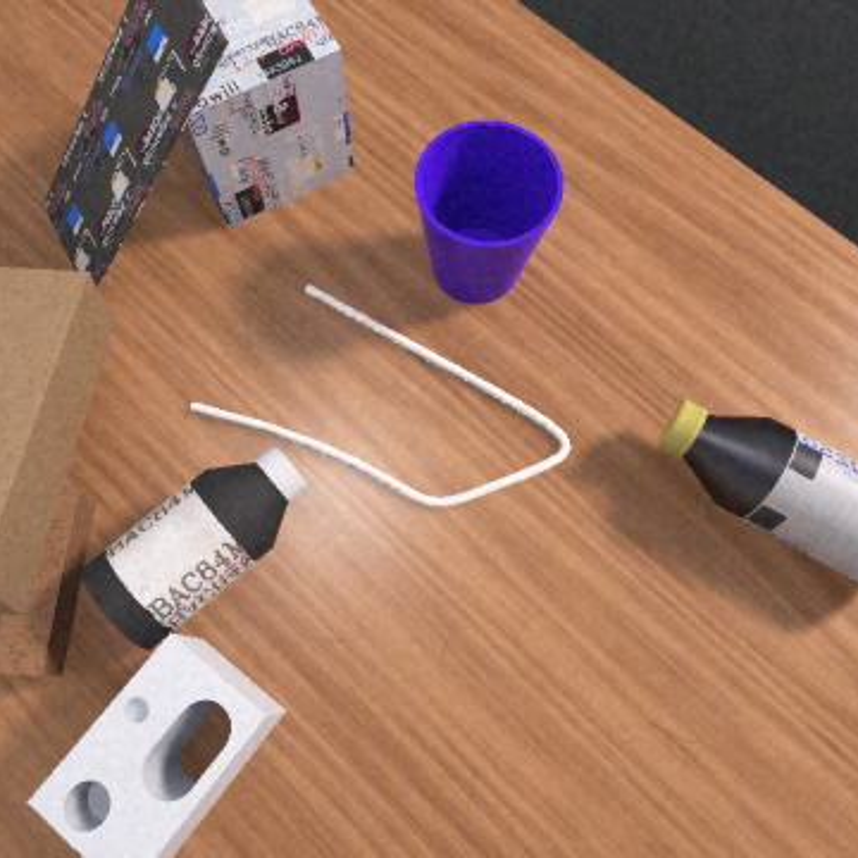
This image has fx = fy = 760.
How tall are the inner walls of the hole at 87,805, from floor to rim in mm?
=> 26
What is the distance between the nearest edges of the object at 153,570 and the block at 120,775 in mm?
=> 8
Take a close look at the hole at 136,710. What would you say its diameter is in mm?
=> 11
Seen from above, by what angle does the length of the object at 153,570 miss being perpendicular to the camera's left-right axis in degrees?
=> 44
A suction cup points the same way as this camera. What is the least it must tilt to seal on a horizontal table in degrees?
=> 18
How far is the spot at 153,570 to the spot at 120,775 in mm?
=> 89
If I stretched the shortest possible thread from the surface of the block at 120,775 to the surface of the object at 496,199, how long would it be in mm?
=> 233
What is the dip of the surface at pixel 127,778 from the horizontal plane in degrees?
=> 0
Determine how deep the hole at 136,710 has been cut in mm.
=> 5
